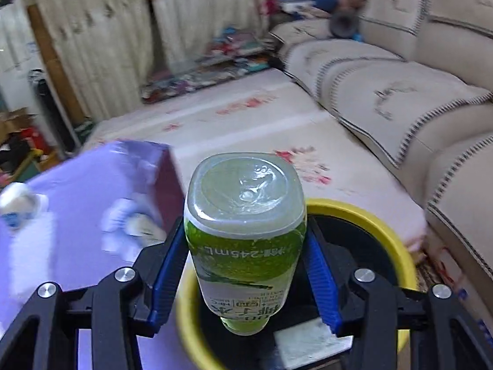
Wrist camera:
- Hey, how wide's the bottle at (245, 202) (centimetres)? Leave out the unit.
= 4.5
